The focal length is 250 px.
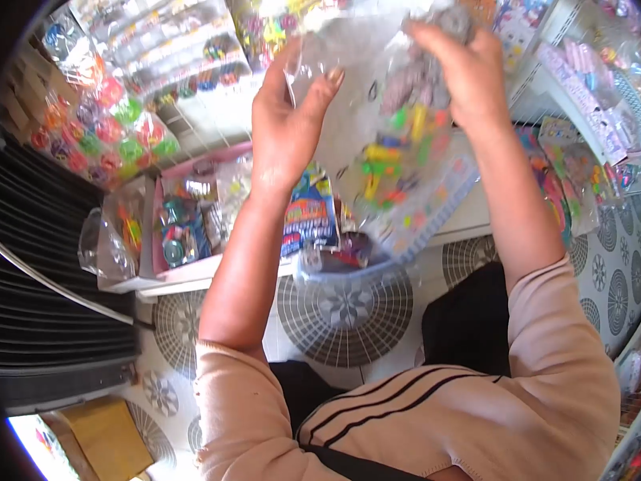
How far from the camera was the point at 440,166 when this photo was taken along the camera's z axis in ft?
1.52

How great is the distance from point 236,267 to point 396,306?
0.55 m

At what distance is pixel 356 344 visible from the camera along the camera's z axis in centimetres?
64.0

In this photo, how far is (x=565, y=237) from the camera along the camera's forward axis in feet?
1.79

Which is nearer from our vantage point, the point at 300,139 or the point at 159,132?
the point at 300,139

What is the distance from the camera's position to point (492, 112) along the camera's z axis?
0.13 meters

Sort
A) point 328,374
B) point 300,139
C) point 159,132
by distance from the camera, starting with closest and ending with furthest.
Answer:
point 300,139, point 159,132, point 328,374

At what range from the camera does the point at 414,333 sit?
0.62 metres

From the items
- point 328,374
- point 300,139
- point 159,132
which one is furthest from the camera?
point 328,374

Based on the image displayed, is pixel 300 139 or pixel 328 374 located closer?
pixel 300 139

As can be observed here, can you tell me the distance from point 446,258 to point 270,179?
2.138 feet

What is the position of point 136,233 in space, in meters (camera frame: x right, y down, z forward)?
(-0.498, -0.021, 0.526)

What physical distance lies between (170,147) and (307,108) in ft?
1.72

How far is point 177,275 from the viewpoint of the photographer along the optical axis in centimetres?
55.3

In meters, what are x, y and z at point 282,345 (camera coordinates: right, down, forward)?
(-0.114, 0.299, 0.653)

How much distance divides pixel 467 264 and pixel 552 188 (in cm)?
44.9

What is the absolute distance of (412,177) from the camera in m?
0.42

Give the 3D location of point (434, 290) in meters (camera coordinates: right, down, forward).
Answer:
(0.328, 0.146, 0.646)

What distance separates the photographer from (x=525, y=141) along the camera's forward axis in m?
0.64

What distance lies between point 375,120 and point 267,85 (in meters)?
0.20

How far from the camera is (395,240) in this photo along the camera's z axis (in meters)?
0.49

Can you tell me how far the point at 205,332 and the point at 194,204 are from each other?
1.357 ft
